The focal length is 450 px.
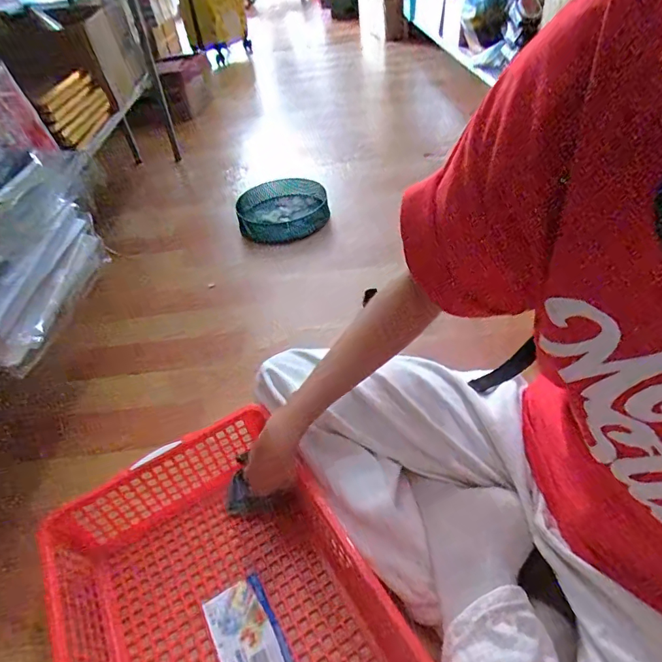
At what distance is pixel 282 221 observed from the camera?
1.093 meters

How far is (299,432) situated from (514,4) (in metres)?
1.325

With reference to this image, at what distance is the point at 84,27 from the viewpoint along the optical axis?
100.5cm

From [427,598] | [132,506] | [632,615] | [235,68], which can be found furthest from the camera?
[235,68]

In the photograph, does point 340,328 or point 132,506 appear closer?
point 132,506

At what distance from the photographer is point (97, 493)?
0.546m

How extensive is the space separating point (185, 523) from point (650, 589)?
51.7 centimetres

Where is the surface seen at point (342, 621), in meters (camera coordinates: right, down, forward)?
(0.012, 0.322, 0.498)

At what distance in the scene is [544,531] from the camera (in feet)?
1.427

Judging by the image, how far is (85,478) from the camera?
64.3 cm

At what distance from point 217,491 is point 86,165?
30.19 inches

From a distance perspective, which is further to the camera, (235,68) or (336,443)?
(235,68)

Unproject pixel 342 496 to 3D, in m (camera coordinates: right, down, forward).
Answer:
(0.014, 0.191, 0.514)

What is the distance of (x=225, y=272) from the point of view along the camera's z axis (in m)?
1.027

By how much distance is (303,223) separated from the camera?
3.597 ft

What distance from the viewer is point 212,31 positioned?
6.892 ft

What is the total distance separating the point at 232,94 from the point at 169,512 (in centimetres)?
236.8

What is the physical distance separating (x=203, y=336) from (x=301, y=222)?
1.346ft

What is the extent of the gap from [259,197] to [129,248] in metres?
0.345

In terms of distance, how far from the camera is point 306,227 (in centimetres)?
110.3

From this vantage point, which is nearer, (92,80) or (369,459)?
(369,459)

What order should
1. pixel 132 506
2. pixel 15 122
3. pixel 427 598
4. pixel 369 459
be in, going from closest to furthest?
pixel 427 598 → pixel 369 459 → pixel 132 506 → pixel 15 122

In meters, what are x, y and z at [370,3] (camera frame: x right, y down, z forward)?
(0.196, -1.636, 2.225)
